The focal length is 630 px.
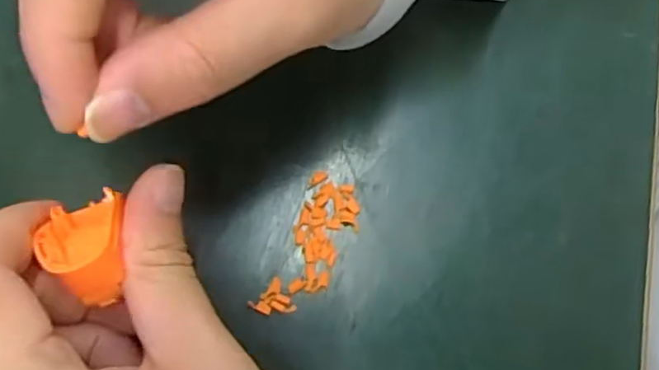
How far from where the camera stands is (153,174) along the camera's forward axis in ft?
0.565

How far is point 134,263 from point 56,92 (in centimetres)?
4.8

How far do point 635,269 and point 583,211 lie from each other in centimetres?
2.8

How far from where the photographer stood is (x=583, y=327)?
0.226 metres

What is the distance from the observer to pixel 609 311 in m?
0.228

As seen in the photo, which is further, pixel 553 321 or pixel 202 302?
pixel 553 321

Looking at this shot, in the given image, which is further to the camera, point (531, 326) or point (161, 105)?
point (531, 326)

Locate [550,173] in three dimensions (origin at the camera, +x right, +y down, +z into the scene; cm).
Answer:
(8.6, -0.5, 24.7)

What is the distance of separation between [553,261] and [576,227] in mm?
17

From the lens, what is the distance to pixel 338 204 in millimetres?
233

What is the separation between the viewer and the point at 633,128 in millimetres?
251

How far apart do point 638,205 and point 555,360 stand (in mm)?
68

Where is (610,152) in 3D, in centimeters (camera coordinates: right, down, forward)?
(11.0, -1.3, 24.9)

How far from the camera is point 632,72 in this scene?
25.9cm

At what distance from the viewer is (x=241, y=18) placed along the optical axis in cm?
15.6

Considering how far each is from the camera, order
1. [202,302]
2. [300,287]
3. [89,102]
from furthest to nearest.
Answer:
[300,287] → [202,302] → [89,102]

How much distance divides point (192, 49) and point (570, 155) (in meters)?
0.163

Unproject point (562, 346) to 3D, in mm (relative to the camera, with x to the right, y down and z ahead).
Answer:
(82, 57, 224)

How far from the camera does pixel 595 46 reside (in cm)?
26.1

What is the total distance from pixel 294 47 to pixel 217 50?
2.6cm

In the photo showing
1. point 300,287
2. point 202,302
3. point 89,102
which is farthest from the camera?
point 300,287

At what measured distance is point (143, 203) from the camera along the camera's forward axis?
168mm

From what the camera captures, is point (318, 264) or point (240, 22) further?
point (318, 264)
